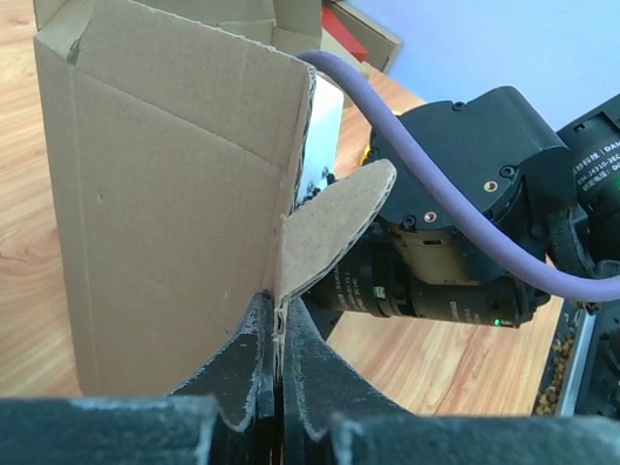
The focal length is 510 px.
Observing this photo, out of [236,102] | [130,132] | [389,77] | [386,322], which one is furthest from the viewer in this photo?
[389,77]

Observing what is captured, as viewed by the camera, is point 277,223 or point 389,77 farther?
point 389,77

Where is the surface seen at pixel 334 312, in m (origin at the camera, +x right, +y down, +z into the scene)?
(0.014, 0.047, 0.297)

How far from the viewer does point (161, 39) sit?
0.150 metres

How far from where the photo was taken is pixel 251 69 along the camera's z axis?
0.138 meters

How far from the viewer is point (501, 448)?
0.033m

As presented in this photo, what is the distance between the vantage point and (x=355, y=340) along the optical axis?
39.6 centimetres

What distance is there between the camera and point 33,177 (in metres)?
0.383

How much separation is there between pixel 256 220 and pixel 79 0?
0.109m

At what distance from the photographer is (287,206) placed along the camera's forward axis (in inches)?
5.61

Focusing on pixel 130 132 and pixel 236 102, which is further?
pixel 130 132

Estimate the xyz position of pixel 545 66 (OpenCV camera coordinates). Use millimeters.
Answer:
(317, -224, 702)

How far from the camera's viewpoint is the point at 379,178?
13.7 cm

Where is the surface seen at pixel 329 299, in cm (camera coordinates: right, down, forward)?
(1.0, 3.6, 27.1)

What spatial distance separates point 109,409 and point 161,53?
139 mm

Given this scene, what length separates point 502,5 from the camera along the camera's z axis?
697 millimetres

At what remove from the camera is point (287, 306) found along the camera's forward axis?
127 mm

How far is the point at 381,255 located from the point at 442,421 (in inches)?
8.59

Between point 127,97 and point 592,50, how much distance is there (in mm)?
682

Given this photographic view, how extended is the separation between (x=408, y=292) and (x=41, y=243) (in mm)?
258

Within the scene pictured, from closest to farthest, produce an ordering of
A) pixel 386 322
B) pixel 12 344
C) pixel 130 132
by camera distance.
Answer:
pixel 130 132, pixel 12 344, pixel 386 322

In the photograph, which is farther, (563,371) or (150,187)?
(563,371)

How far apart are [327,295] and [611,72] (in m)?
0.596
